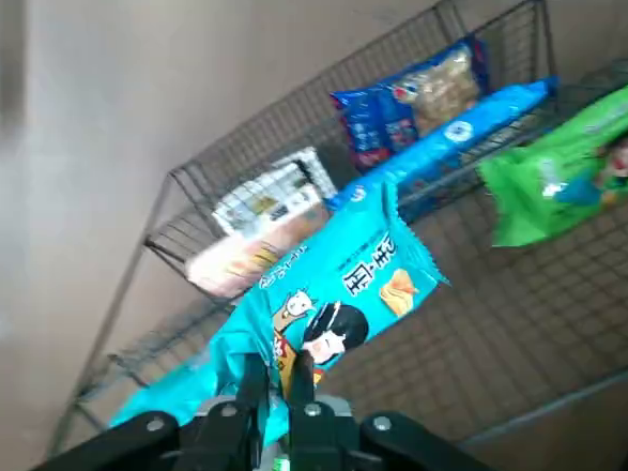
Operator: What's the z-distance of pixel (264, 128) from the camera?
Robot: Its depth is about 56.9 centimeters.
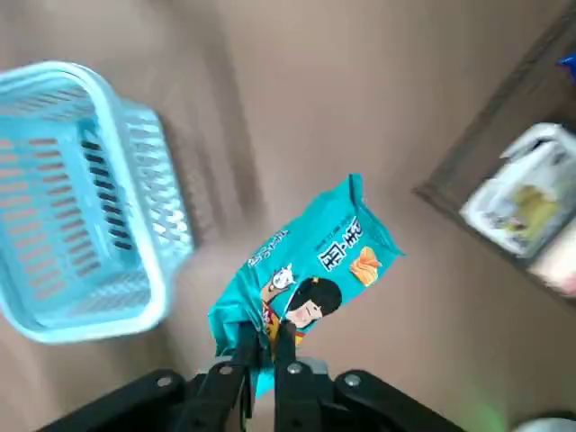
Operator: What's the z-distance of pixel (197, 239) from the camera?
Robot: Its depth is about 57.9 centimeters.
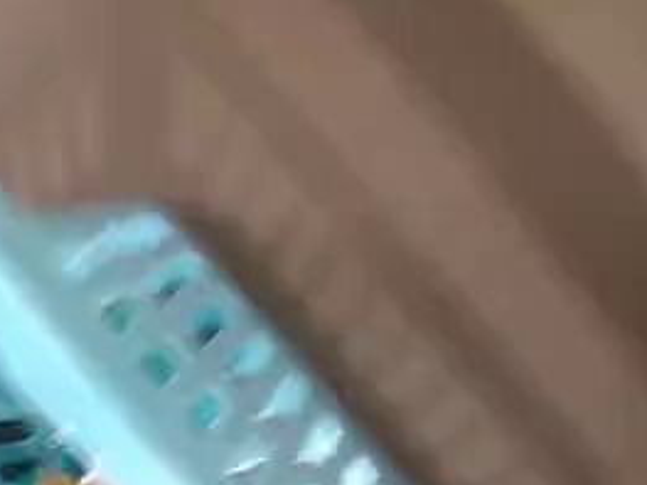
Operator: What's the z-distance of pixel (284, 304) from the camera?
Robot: Its depth is about 36.8 centimeters.
